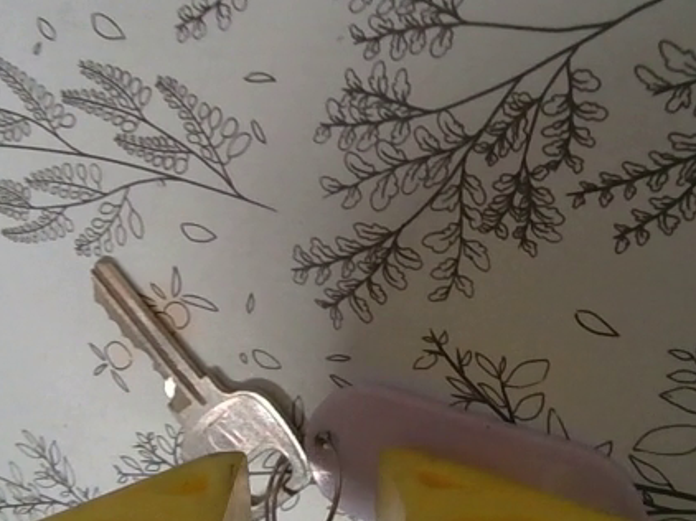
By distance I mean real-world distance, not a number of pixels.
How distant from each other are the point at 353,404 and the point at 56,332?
6.1 cm

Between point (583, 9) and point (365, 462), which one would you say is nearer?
point (583, 9)

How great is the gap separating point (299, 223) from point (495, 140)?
0.03 meters

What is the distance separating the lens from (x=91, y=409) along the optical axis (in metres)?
0.12

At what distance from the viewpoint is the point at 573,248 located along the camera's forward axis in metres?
0.09

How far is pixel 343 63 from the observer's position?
9.0 centimetres

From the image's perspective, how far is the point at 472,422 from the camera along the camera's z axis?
0.311ft

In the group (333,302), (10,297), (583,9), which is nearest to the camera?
(583,9)

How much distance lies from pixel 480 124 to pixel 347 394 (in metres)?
0.05

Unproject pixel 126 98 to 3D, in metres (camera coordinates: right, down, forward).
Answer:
(-0.037, -0.027, 0.104)

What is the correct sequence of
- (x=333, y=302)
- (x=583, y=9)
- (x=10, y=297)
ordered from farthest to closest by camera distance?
(x=10, y=297)
(x=333, y=302)
(x=583, y=9)

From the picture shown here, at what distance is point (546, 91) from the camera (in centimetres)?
8.2

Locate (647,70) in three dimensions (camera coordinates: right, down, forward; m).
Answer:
(0.036, -0.023, 0.078)

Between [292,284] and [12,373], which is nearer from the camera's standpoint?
[292,284]

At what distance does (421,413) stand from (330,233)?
30 mm

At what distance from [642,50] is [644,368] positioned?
40mm

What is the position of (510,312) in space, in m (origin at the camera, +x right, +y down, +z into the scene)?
(0.022, 0.007, 0.091)

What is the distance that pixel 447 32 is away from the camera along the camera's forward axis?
0.278 feet

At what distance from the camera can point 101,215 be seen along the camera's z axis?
111mm

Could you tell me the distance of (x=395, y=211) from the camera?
3.65 inches

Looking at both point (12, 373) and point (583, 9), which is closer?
point (583, 9)

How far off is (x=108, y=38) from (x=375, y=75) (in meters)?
0.05

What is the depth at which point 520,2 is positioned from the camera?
81 mm
